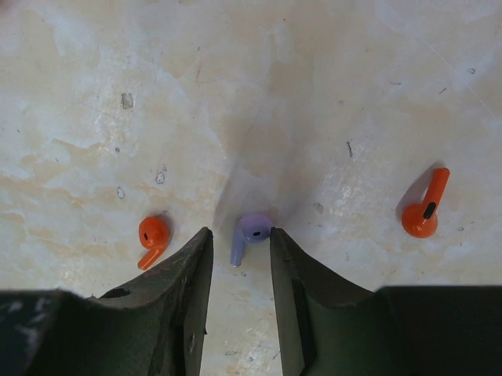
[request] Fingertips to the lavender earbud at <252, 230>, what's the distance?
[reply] 5 millimeters.
